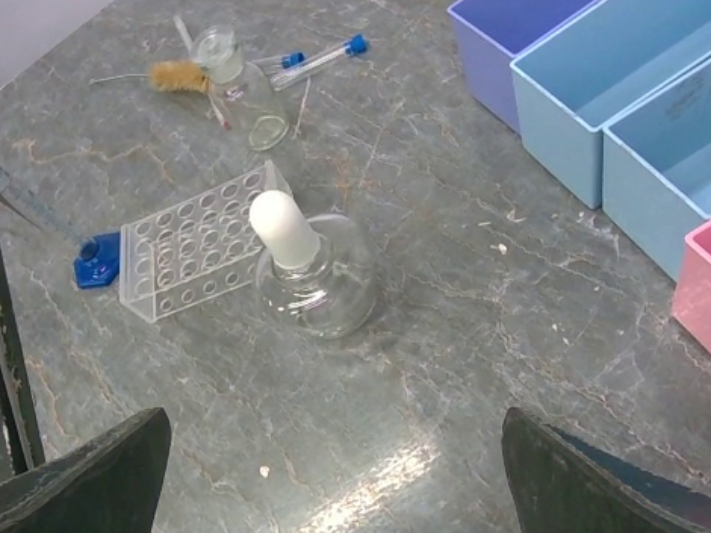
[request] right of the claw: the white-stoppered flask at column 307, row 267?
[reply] no
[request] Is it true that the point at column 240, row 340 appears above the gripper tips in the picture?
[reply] Yes.
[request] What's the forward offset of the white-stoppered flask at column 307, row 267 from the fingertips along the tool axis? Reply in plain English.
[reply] The approach depth from the fingertips to the white-stoppered flask at column 307, row 267 is about 17.9 centimeters.
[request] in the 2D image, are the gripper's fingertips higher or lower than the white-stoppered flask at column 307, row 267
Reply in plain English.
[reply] In the 2D image, the gripper's fingertips appear lower than the white-stoppered flask at column 307, row 267.
